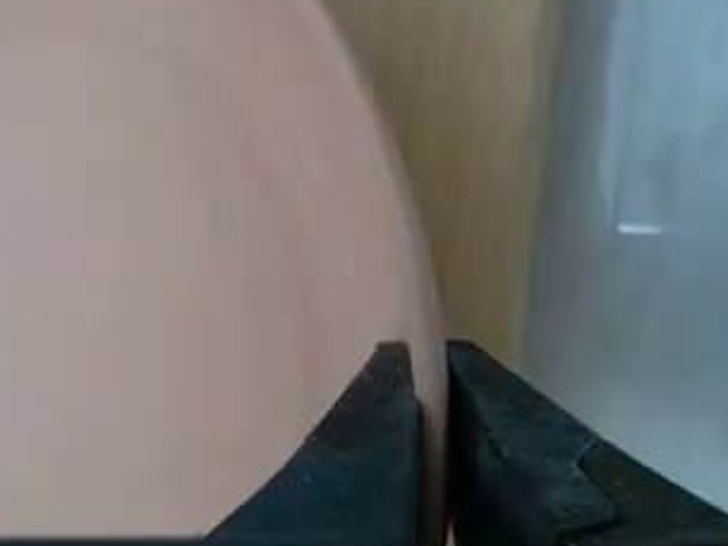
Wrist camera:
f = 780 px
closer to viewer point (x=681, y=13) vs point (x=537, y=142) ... Point (x=537, y=142).
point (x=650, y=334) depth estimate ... 169mm.
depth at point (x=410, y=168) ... 145mm.
